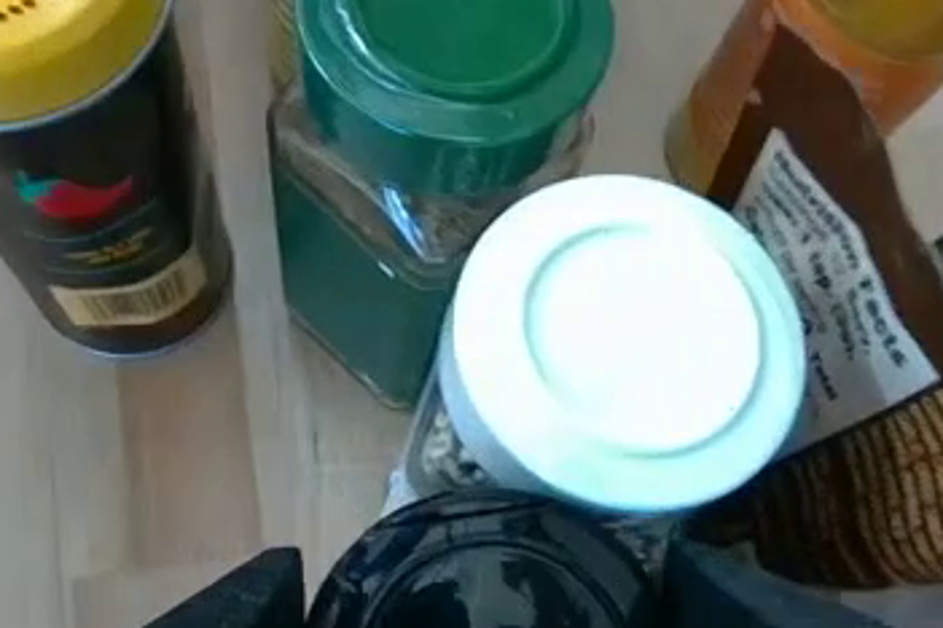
### From the camera's viewpoint, should the white-lidded jar at (624, 352) be moved left or right to close the sideways gap to the brown packet at (922, 489)?
Right

### To move the brown packet at (922, 489) onto the spot of the white-lidded jar at (624, 352) by the shortest path, which way does it go in the image, left or right?
Left

